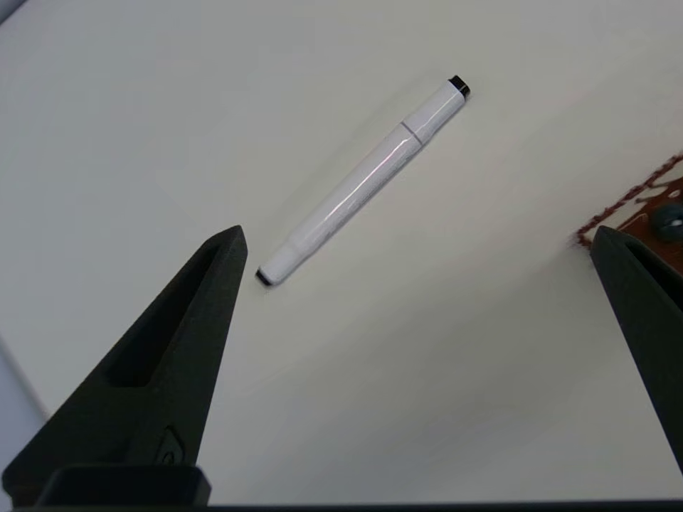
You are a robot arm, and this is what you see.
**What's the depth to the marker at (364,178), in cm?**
Around 25.3 cm

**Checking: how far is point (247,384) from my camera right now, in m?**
Around 0.285 m

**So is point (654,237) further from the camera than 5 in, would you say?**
Yes

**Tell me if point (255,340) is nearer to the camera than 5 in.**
No

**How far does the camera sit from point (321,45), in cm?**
Around 26.5 cm

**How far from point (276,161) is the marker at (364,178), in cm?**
Around 5.6 cm

